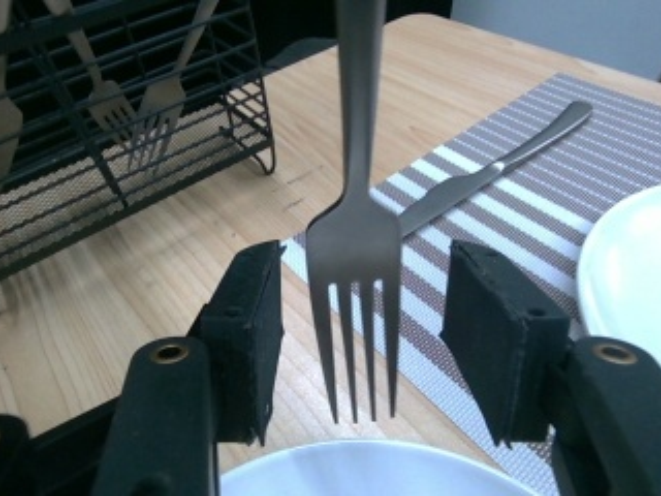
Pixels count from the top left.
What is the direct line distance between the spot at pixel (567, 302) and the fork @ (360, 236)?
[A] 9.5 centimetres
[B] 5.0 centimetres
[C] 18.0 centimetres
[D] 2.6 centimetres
[C]
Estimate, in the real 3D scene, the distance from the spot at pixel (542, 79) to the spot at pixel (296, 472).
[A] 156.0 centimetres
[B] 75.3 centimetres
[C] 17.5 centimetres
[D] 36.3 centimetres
[D]
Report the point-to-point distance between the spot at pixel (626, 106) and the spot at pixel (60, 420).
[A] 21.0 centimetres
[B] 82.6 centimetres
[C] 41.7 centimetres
[C]
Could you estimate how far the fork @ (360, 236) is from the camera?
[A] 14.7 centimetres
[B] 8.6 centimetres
[B]
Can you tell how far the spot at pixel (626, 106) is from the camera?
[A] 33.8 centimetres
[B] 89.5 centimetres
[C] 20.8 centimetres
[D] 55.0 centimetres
[A]
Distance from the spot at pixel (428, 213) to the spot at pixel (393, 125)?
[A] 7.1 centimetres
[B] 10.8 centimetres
[B]
